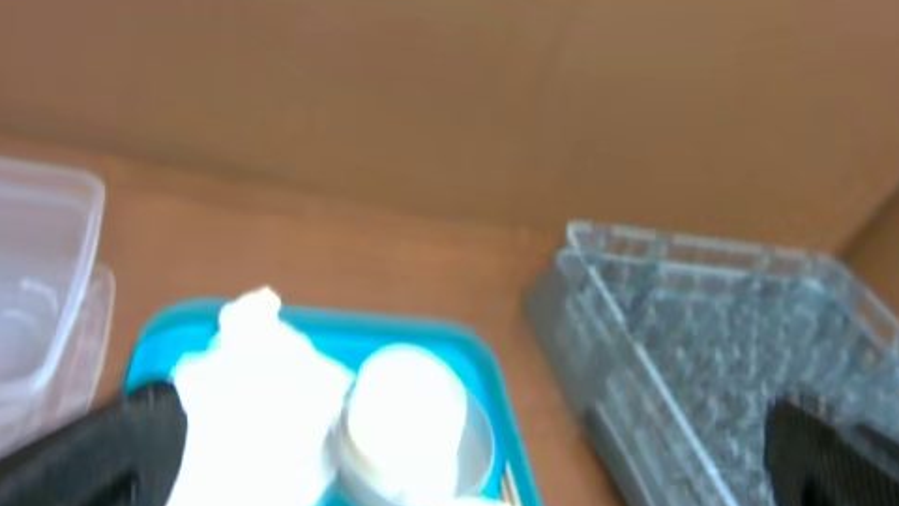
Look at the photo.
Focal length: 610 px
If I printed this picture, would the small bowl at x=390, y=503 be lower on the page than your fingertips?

Yes.

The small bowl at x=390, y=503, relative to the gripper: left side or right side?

Hmm, left.

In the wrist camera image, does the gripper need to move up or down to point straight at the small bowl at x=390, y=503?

Move the hand down.

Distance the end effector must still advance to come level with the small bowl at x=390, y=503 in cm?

Looks like 20.0 centimeters.

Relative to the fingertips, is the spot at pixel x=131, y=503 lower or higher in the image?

In the image, the spot at pixel x=131, y=503 appears lower than the fingertips.

